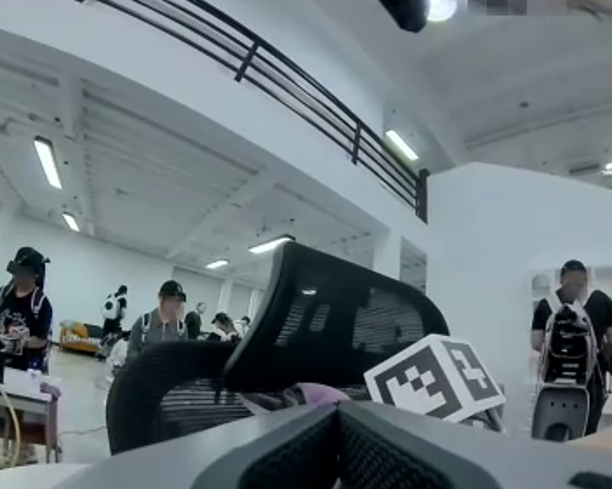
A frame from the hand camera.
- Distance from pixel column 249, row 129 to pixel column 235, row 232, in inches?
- roughly 99.0 in
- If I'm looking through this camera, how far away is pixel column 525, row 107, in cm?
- It's about 372.0 cm away.
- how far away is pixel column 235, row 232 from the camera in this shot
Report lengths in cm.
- Maybe 415.8 cm.
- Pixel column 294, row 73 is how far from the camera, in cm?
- Its depth is about 250.0 cm.
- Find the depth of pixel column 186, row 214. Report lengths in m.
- Roughly 3.712 m.
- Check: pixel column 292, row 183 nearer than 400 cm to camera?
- Yes.
